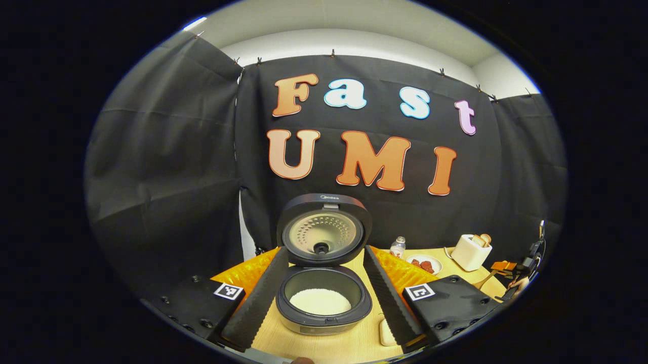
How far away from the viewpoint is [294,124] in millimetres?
842

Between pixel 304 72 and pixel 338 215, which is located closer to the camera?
pixel 338 215

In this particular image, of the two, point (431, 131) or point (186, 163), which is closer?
point (186, 163)

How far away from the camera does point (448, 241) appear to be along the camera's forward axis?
2.568ft

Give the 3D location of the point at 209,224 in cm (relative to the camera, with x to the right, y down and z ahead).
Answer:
(-64.0, 25.7, 72.7)

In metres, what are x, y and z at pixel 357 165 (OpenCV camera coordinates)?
(0.177, -0.109, 0.813)

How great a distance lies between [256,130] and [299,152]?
0.366m

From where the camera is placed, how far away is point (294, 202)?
1.119 ft

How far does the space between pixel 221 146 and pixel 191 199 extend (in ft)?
1.330

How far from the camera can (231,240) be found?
92.8 centimetres

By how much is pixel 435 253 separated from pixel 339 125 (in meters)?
1.010

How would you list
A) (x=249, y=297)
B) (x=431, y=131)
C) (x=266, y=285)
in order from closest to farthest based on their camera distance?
1. (x=249, y=297)
2. (x=266, y=285)
3. (x=431, y=131)

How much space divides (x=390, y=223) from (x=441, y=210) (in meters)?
0.342

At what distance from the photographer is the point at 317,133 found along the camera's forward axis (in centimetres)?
81.9

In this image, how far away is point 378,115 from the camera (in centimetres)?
75.9

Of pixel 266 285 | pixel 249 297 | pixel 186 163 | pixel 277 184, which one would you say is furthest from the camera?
pixel 277 184

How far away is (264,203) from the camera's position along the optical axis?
3.453 ft

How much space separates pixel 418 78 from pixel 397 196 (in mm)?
871

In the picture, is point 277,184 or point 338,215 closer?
point 338,215

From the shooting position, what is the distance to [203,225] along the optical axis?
2.225 ft

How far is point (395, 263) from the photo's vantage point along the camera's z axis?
10.7 cm

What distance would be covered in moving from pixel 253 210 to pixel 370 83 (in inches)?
46.71

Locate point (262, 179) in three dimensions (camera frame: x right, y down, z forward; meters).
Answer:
(-0.397, -0.034, 1.009)
